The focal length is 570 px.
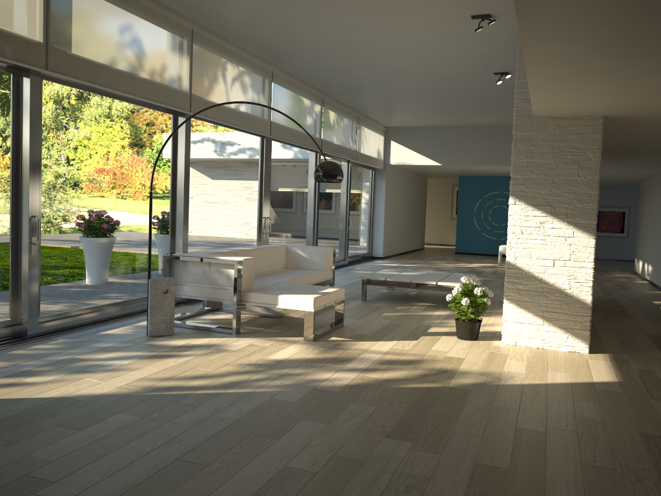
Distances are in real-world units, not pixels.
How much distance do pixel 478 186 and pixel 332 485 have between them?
14347 mm

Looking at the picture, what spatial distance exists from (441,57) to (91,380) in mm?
5540

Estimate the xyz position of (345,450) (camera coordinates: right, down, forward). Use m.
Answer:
(0.07, 0.97, 2.65)

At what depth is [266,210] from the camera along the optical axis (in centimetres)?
795

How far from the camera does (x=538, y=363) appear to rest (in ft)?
14.3

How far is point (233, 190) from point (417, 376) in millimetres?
4068

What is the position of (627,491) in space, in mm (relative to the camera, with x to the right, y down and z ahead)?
(1218, 1031, 2350)

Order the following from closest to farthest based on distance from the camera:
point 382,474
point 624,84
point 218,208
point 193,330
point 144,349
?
point 382,474
point 624,84
point 144,349
point 193,330
point 218,208

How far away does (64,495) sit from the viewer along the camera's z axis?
215 centimetres

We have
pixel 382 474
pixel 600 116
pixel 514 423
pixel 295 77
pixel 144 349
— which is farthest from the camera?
pixel 295 77

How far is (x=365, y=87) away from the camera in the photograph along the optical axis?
9011mm

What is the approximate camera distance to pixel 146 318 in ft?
18.1

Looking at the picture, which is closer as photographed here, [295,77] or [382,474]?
[382,474]

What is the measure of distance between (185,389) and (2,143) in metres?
2.48

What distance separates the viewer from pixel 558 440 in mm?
2870

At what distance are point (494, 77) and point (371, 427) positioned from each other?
6422mm

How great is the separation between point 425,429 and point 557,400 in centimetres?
105

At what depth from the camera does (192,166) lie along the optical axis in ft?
20.8

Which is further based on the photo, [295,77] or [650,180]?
[650,180]

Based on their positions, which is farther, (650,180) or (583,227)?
(650,180)

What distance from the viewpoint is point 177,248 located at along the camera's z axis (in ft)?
20.4

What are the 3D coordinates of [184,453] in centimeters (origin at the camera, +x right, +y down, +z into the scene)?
(-65, 95, 256)

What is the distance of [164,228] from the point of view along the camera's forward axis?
6.09 meters
